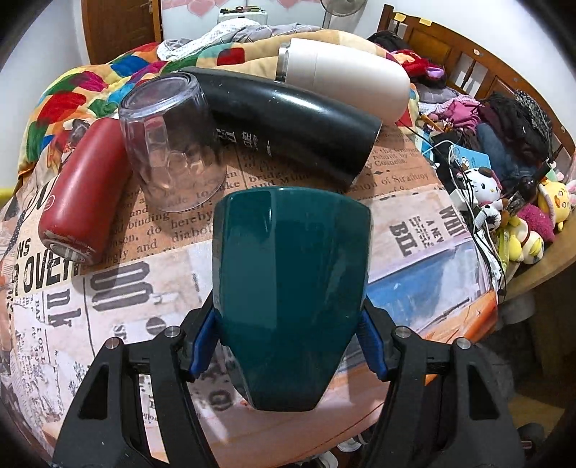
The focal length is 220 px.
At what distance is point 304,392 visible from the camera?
0.078m

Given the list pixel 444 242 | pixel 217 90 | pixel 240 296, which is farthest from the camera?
pixel 444 242

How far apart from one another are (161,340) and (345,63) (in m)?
0.241

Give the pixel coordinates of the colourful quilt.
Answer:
[83, 86]

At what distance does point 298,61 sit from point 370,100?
0.079 meters

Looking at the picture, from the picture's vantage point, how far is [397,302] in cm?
13.6

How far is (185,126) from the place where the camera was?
107mm

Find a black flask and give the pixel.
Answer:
[288,122]

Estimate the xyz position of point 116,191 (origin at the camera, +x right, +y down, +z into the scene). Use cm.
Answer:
(-12.8, -3.0, 12.6)

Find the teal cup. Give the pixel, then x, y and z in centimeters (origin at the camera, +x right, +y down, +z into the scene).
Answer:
(292, 288), at (0.1, 1.8, 7.0)

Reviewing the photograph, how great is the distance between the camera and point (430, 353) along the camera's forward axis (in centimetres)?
6.2

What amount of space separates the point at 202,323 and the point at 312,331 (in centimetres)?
4.5

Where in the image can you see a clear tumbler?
(173,144)

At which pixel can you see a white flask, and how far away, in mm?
[342, 77], 165 mm

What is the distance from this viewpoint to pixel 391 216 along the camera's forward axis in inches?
6.63

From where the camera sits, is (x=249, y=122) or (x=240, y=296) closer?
(x=240, y=296)

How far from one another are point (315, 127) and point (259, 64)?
46.8cm

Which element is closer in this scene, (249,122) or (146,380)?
(146,380)

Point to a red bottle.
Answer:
[85, 191]

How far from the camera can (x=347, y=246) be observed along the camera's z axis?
0.074 metres

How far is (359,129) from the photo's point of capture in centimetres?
12.7

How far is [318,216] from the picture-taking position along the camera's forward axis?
0.070m

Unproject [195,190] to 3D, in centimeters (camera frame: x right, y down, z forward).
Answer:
(-6.6, -2.9, 14.5)
